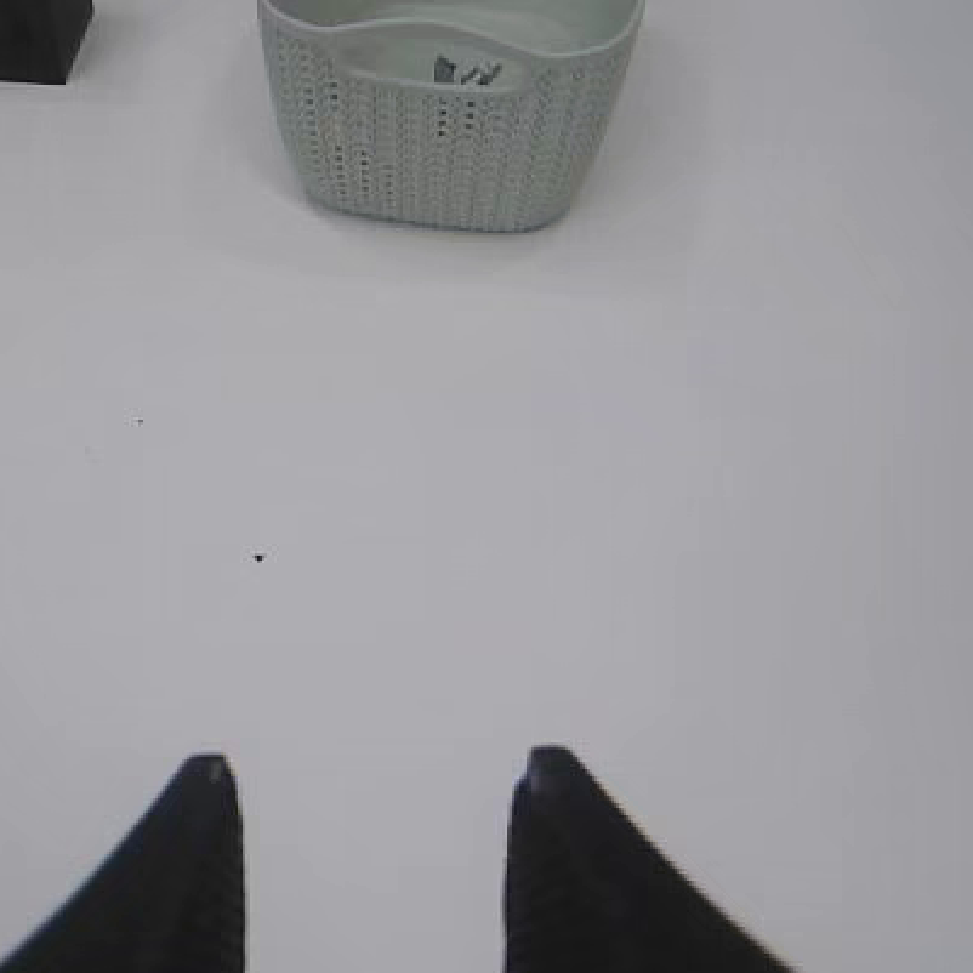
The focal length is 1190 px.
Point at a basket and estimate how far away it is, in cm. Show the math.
Pixel: (447, 137)
Endpoints: (275, 116), (610, 116)
Apparent size = 610 - 275 = 335 px
Physical size ≈ 13.5 cm
Distance from the camera = focal length · physical size / apparent size = 1190 · 13.5 / 335 = 48.0 cm
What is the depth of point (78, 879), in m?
0.344
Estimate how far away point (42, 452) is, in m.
0.438
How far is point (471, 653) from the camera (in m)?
0.391
